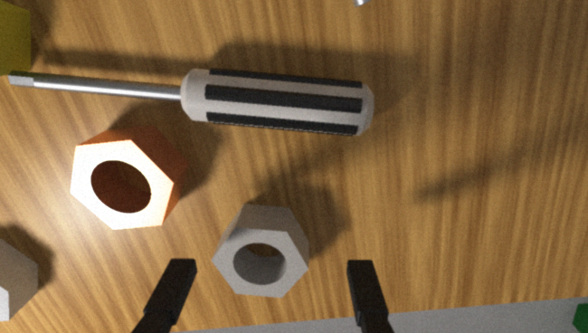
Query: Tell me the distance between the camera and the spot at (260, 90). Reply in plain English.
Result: It's roughly 11.7 cm from the lens.
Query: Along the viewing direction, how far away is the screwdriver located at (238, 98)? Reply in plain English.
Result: 11.6 cm, roughly.
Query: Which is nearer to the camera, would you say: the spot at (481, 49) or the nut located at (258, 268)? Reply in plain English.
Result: The nearer one is the spot at (481, 49).
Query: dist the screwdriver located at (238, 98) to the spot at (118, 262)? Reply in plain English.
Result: It comes to 12.3 cm.
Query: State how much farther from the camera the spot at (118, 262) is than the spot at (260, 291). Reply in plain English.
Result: 2.3 cm, approximately.
